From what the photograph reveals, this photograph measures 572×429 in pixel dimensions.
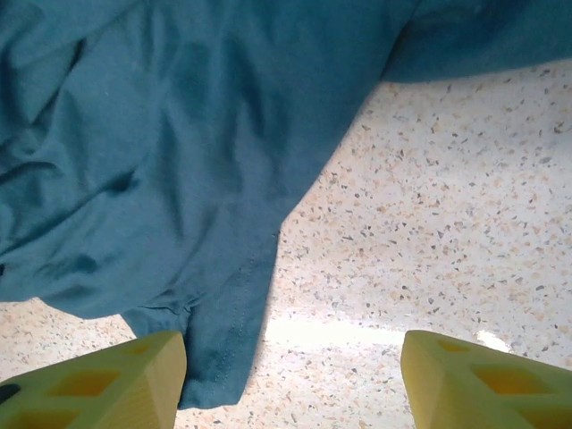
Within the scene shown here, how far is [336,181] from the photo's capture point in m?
0.18

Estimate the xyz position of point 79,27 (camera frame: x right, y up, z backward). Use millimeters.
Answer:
(-120, 110, -200)

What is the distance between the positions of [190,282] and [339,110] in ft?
0.42

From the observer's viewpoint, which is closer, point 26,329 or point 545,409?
point 545,409

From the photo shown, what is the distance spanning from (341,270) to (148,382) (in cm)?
12.8

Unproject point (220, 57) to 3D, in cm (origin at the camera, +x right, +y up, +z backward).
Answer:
(-3.5, 8.4, -18.2)

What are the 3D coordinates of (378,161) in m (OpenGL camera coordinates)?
(0.045, 0.028, -0.171)

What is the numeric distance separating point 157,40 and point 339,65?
0.10 metres

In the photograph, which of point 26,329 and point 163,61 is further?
point 26,329

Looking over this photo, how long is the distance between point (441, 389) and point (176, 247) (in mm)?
155

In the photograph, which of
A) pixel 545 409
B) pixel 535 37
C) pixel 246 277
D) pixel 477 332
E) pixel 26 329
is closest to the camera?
pixel 545 409

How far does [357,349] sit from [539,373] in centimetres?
13.4

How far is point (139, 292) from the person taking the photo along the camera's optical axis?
0.20 m

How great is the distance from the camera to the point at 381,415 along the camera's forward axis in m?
0.20

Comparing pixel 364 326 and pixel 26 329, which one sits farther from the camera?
pixel 26 329

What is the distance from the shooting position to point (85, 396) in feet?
0.20

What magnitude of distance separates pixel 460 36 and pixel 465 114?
1.31 inches

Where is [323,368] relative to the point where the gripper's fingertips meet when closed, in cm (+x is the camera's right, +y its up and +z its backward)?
(2.0, -5.2, -10.7)

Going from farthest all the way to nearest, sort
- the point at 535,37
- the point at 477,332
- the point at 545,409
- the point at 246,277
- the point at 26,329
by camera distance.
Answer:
the point at 26,329 > the point at 246,277 > the point at 477,332 > the point at 535,37 > the point at 545,409

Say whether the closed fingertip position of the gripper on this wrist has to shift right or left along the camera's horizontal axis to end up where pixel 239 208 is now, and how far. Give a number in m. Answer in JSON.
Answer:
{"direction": "left", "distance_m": 0.028}

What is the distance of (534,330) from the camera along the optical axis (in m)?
0.17

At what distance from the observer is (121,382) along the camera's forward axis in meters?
0.07

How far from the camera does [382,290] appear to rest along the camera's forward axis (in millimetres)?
182

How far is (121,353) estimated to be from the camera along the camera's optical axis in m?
0.08

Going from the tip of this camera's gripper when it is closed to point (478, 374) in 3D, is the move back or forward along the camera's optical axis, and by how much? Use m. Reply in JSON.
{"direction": "back", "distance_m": 0.024}

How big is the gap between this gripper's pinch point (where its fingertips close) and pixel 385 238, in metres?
0.10

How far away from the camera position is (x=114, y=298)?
0.20 m
